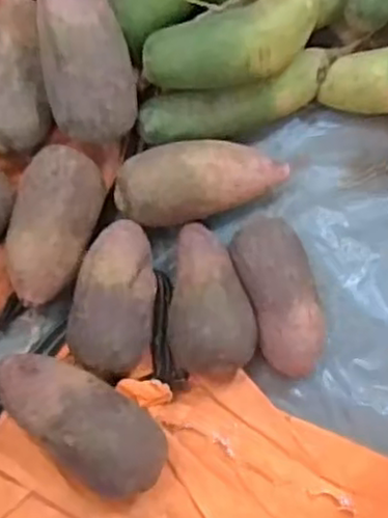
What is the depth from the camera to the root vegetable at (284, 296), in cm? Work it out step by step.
Opposite edges: (258, 215), (305, 377)
Real span across the line of sight ≈ 15.6 cm
Span in pixels = √((305 − 258)² + (377 − 215)²) = 169 px
Focal length ≈ 720 px
Distance from the camera = focal length × real span / span in pixels = 720 × 15.6 / 169 = 66.5 cm
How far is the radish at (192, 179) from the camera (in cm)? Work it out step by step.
Opposite edges: (115, 206), (286, 164)
Real span across the line of sight ≈ 16.2 cm
Span in pixels = √((286 − 115)² + (206 − 164)²) = 176 px
Distance from the camera = focal length × real span / span in pixels = 720 × 16.2 / 176 = 66.3 cm
